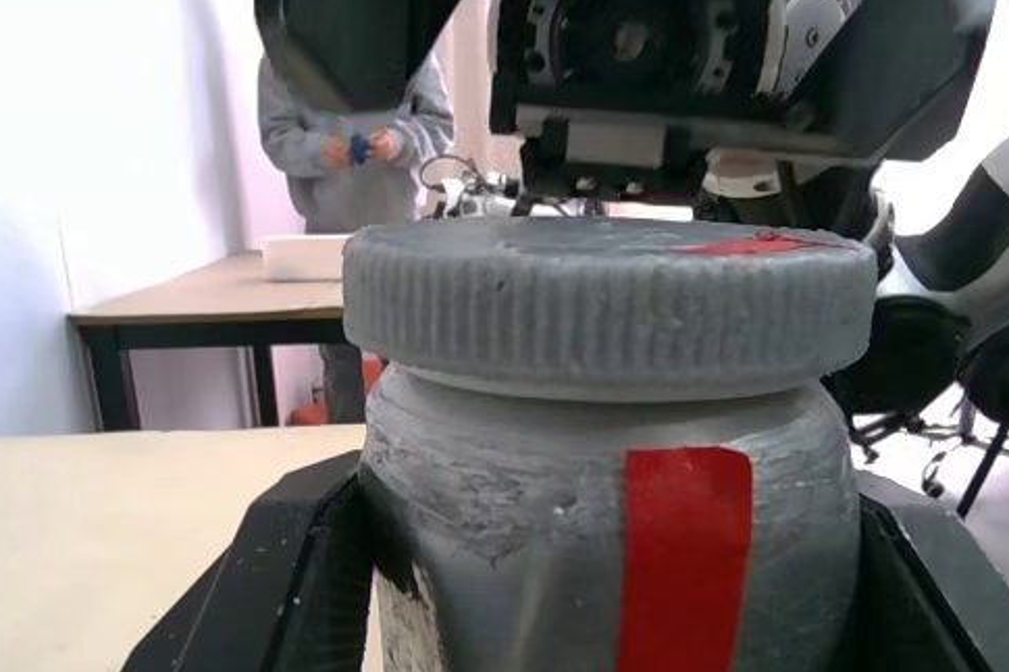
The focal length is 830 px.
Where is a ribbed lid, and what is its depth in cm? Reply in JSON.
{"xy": [618, 311], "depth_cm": 6.4}
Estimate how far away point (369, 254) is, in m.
0.075
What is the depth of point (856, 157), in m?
0.128
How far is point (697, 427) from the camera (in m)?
0.068
